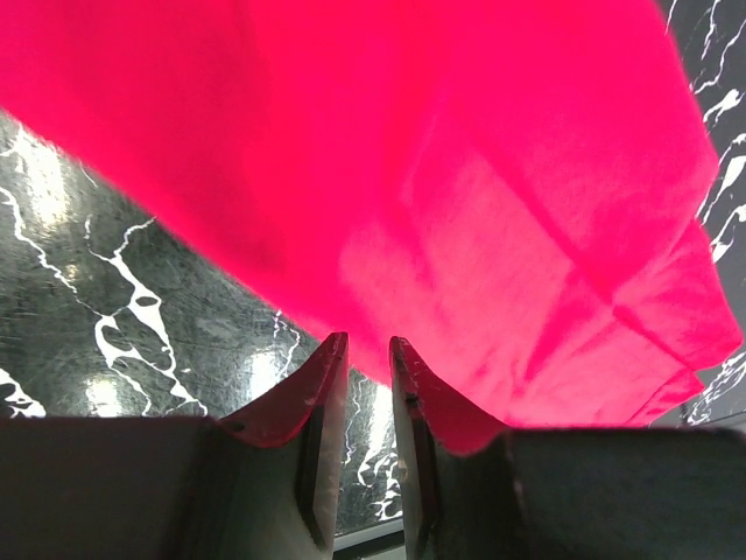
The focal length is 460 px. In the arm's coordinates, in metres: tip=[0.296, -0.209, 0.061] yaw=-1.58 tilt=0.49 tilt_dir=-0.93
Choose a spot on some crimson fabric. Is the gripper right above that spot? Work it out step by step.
Crimson fabric: pixel (472, 180)
Going straight down, the gripper lands at: (332, 283)
Error right in the image ≈ 0.061 m
Error up in the image ≈ 0.034 m
Image right, in the arm's axes = (cos(yaw), sin(yaw)) = (cos(-1.58), sin(-1.58)) = (-0.009, -1.000)
Image up, in the arm's axes = (-sin(yaw), cos(yaw)) = (1.000, -0.009)
Move = error right · image right + error up · image up = 0.061 · (-0.009, -1.000) + 0.034 · (1.000, -0.009) = (0.033, -0.061) m
Goal = tip + move = (0.296, -0.209) + (0.033, -0.061) = (0.329, -0.270) m
Length of the move = √(0.033² + (-0.061)²) = 0.069 m
Lined up (within 0.02 m)? 0.069 ≥ 0.02, so no
